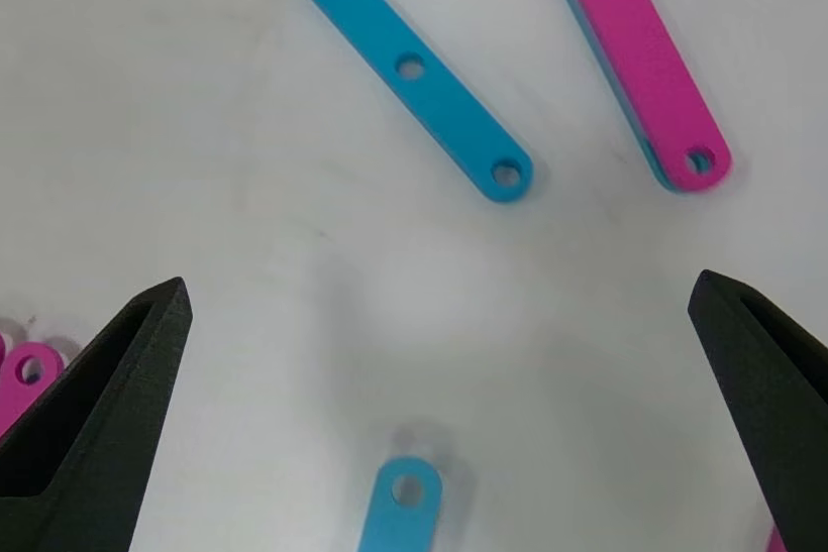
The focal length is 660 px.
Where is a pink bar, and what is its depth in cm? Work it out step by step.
Pixel: (615, 5)
Edges: (617, 79), (676, 48)
Apparent size = sqrt((676 - 617)^2 + (79 - 48)^2) = 67 px
Real size: about 2.1 cm
Distance from the camera = focal length * real size / apparent size = 660 * 2.1 / 67 = 20.7 cm
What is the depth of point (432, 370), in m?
0.210
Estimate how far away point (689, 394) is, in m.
0.202
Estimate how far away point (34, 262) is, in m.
0.229
